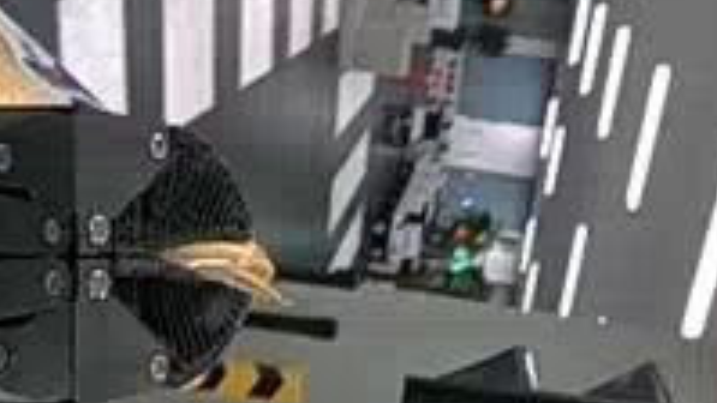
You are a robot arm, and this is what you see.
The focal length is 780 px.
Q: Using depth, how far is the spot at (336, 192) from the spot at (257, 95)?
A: 3.02 meters
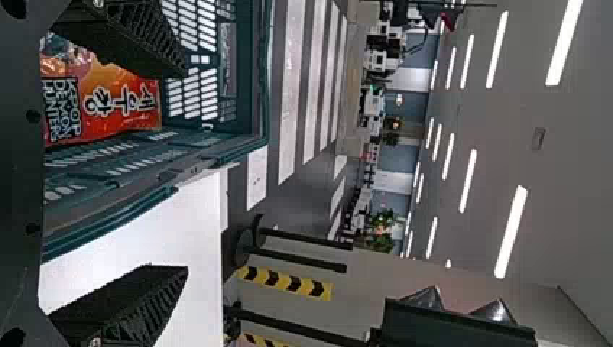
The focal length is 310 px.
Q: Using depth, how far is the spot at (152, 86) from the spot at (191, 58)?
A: 0.07 meters
